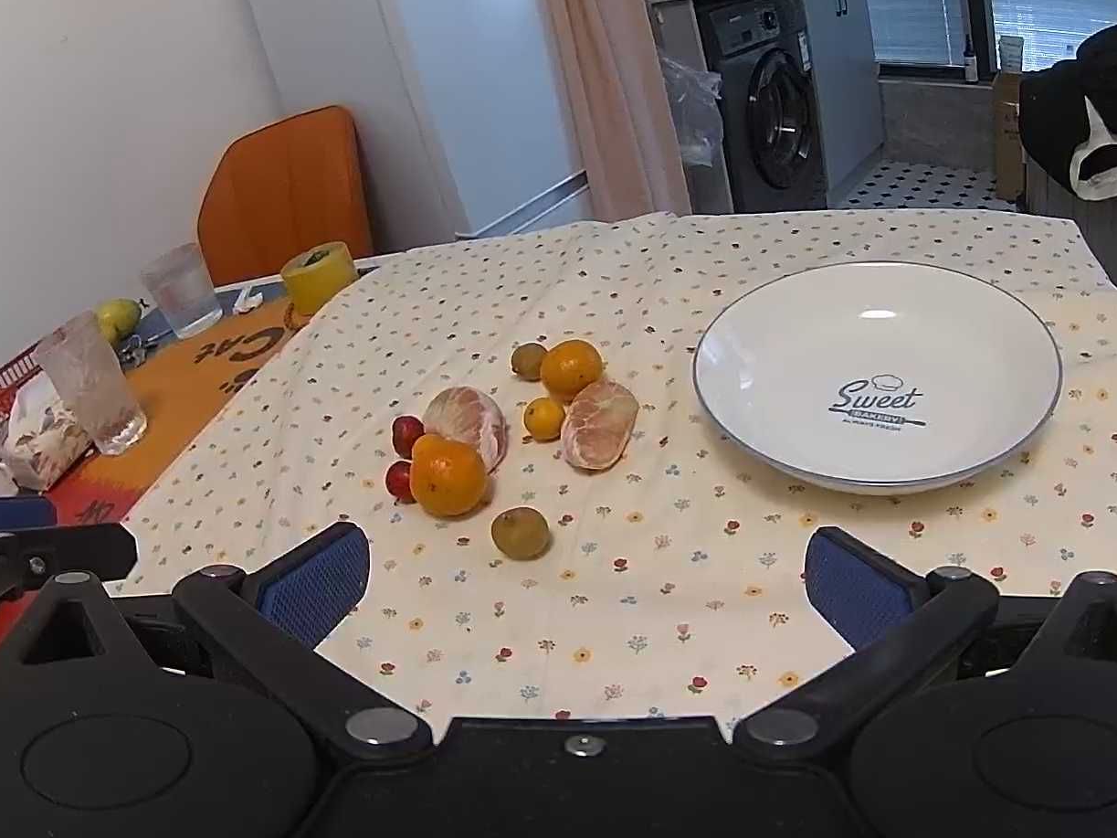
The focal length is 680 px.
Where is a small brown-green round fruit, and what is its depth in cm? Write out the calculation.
Position in the image: (521, 532)
Endpoints: (494, 543), (547, 525)
Span in the image = √((547 − 494)² + (543 − 525)²) = 56 px
Real span ≈ 2.8 cm
Depth = focal length × real span / span in the image = 680 × 2.8 / 56 = 34.0 cm
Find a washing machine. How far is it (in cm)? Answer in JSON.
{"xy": [754, 33], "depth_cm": 173.9}
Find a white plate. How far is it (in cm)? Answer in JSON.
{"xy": [856, 376], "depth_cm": 38.8}
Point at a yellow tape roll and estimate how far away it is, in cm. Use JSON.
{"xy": [313, 276], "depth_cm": 68.0}
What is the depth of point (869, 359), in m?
0.40
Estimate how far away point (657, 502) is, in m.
0.35
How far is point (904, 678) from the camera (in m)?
0.06
